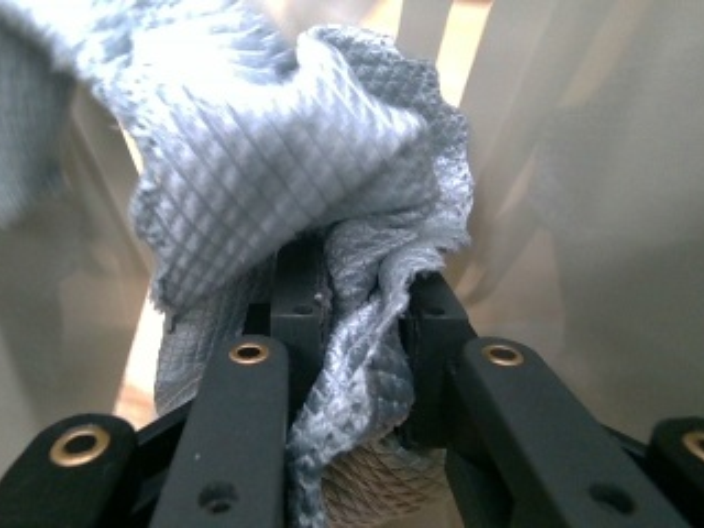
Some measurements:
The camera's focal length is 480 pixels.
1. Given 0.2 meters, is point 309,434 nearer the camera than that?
yes
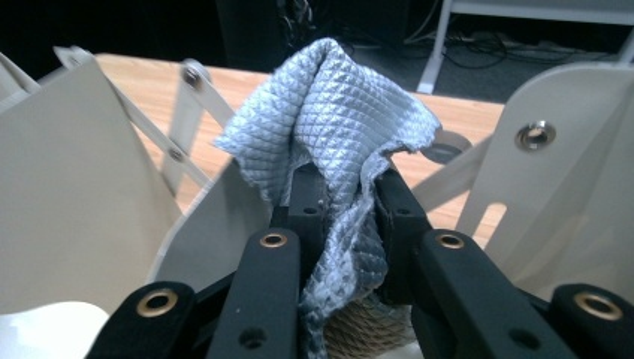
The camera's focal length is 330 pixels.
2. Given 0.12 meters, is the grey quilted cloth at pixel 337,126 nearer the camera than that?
yes
